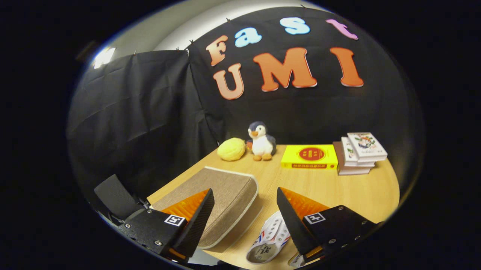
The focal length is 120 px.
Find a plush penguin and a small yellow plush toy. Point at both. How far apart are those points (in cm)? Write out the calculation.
Plush penguin: pixel (263, 140), depth ≈ 63.8 cm
Small yellow plush toy: pixel (231, 149), depth ≈ 67.4 cm
Difference across the image ≈ 18.0 cm
Depth difference = 67.4 − 63.8 = 3.6 cm
Total distance = √(difference across the image² + depth difference²) = √(18.0² + 3.6²) = 18.4 cm
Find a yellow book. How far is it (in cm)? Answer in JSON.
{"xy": [306, 156], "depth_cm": 52.3}
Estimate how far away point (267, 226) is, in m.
0.254
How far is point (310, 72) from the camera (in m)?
0.540
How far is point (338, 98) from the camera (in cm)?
52.3
